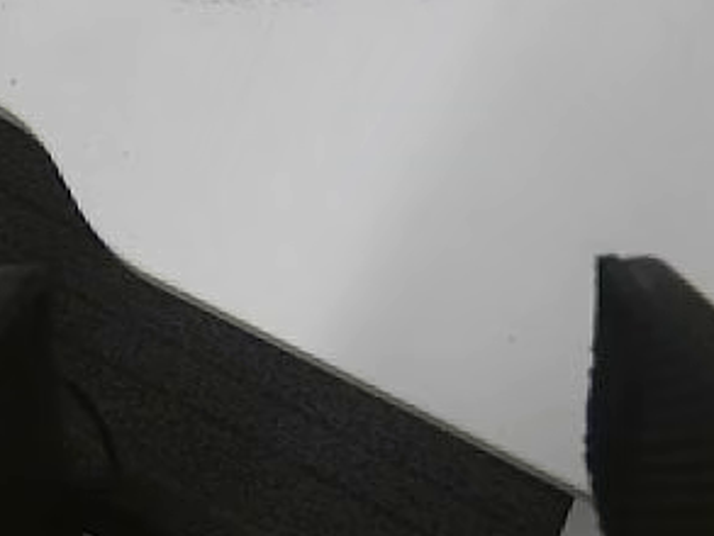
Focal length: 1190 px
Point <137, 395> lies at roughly ninety-five centimetres from the camera.
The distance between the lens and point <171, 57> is thirty-four centimetres.
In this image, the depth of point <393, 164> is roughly thirty-three centimetres.
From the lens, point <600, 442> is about twelve centimetres away.
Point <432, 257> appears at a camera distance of thirty-three centimetres.
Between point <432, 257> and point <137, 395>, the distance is sixty-five centimetres.
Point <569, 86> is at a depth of thirty-four centimetres.
